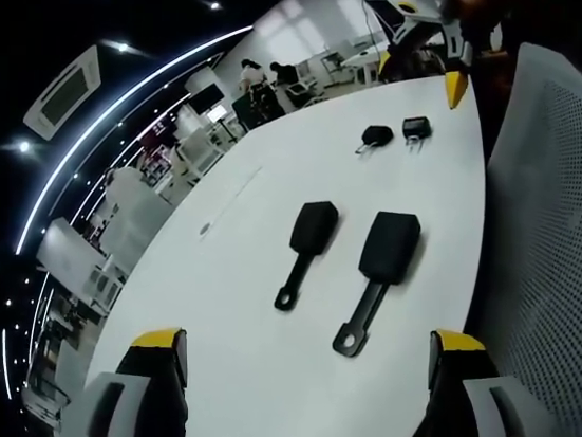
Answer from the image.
**Question:** What's the range from the camera to the spot at pixel column 457, row 244? Roughly is fine. Say it as you would aloud.
**Answer:** one hundred eighty-one millimetres

**Question:** Between the spot at pixel column 198, row 112 and the spot at pixel column 406, row 145, which is further from where the shot was taken?
**Answer:** the spot at pixel column 198, row 112

**Question:** What's the range from the camera to the spot at pixel column 413, row 183? Roughly is fine. Say it as you would aloud.
**Answer:** two hundred seventy-four millimetres

**Question:** Give me the depth of the spot at pixel column 304, row 207. Roughly is fine. Say it as you would aloud.
**Answer:** three hundred twenty-five millimetres

